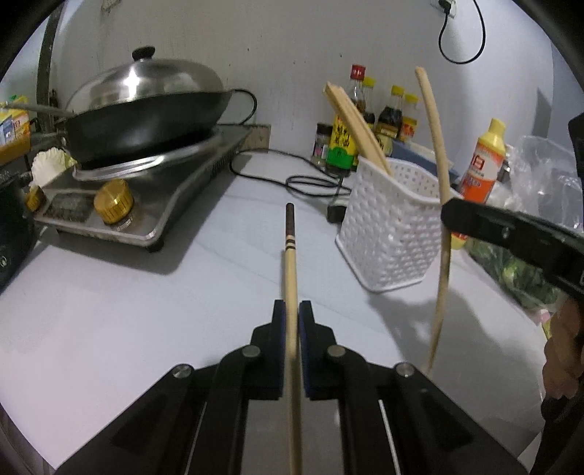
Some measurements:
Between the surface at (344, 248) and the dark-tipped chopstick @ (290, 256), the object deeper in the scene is the surface at (344, 248).
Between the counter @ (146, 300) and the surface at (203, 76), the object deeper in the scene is the surface at (203, 76).
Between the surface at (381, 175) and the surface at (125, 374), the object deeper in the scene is the surface at (381, 175).
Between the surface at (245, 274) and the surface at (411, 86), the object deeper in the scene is the surface at (411, 86).
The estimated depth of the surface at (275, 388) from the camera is 6.5 centimetres.
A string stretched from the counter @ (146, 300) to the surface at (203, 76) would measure 31.7 centimetres.
